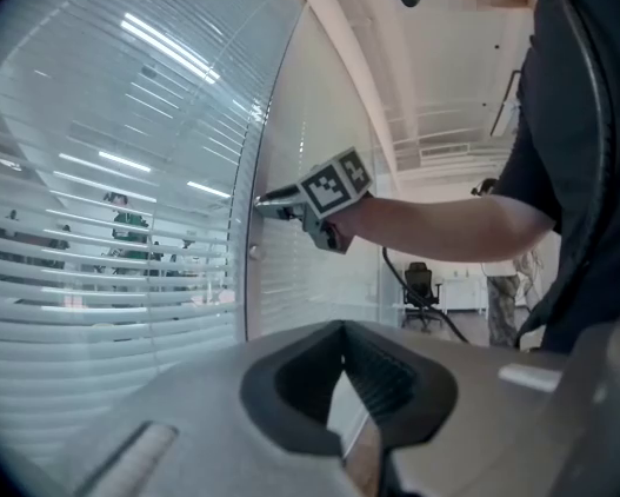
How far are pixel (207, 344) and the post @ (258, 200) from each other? 27.5 centimetres
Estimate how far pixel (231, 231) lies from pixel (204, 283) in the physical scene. 10.3 centimetres
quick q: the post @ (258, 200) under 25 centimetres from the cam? Nope
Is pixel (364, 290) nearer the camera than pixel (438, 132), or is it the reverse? Pixel (364, 290)
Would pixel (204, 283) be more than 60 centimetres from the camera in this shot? Nope
